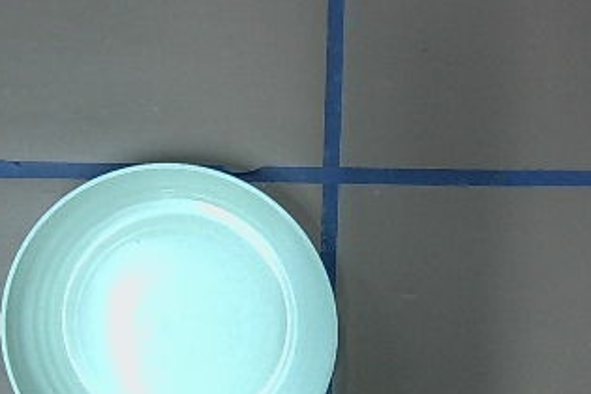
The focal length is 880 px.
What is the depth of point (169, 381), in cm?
53.5
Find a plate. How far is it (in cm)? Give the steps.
Location: (167, 323)
Edge pixels: (0, 328), (336, 328)
Size in pixels = 336 - 0 = 336 px
Actual size ≈ 19.6 cm
Depth = focal length · actual size / size in pixels = 880 · 19.6 / 336 = 51.3 cm
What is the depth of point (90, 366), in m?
0.533
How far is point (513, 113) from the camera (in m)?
0.522
